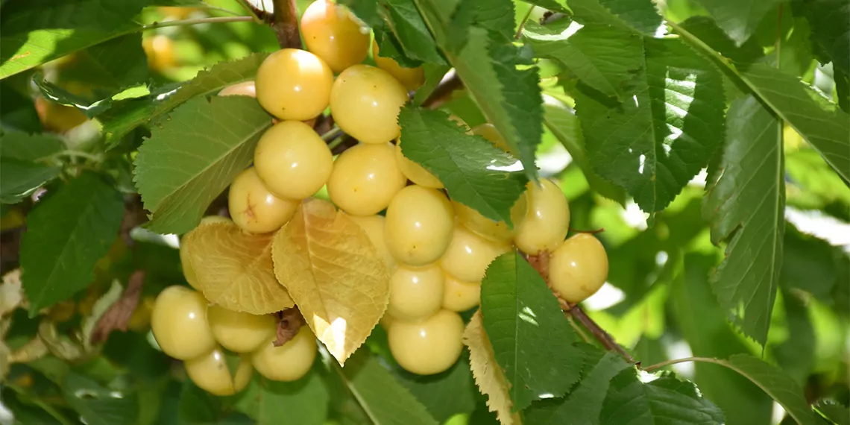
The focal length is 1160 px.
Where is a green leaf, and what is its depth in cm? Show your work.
Pixel: (748, 216)
Endpoints: (748, 335), (751, 95)
Size in the image = sqrt((751 - 748)^2 + (335 - 95)^2) = 240 px
Actual size ≈ 7.2 cm
Distance = focal length * actual size / size in the image = 1160 * 7.2 / 240 = 34.8 cm
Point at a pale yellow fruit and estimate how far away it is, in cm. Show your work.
Pixel: (292, 159)
Endpoints: (266, 130), (318, 190)
Size in the image = sqrt((318 - 266)^2 + (190 - 130)^2) = 79 px
Actual size ≈ 2.2 cm
Distance = focal length * actual size / size in the image = 1160 * 2.2 / 79 = 32.3 cm
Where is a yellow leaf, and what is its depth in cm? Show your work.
Pixel: (332, 275)
Endpoints: (304, 200), (359, 345)
Size in the image = sqrt((359 - 304)^2 + (345 - 200)^2) = 155 px
Actual size ≈ 4.2 cm
Distance = focal length * actual size / size in the image = 1160 * 4.2 / 155 = 31.4 cm
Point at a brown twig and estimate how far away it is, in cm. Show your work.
Pixel: (577, 310)
Endpoints: (529, 255), (629, 362)
Size in the image = sqrt((629 - 529)^2 + (362 - 255)^2) = 146 px
Actual size ≈ 4.4 cm
Distance = focal length * actual size / size in the image = 1160 * 4.4 / 146 = 35.0 cm
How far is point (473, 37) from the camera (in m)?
0.26
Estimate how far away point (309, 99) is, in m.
0.32
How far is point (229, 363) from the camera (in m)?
0.37
